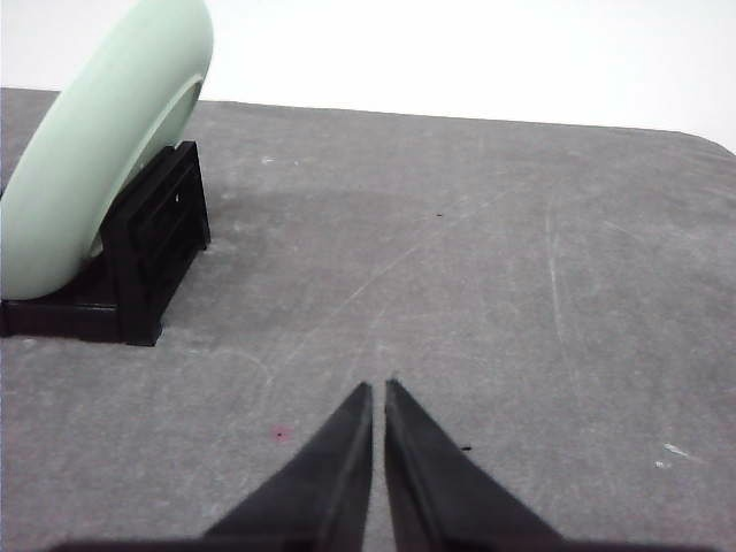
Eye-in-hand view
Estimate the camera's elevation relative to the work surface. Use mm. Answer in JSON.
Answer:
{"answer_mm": 206}
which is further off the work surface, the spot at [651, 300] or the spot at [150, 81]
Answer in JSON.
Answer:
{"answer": "spot at [150, 81]"}
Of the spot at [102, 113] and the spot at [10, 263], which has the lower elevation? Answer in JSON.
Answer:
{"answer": "spot at [10, 263]"}
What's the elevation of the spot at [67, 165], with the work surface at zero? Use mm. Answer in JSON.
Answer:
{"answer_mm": 118}
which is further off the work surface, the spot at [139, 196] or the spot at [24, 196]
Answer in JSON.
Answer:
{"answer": "spot at [24, 196]"}
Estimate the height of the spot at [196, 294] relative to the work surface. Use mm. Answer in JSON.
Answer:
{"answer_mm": 0}
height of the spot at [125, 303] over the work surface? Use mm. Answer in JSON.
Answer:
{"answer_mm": 28}
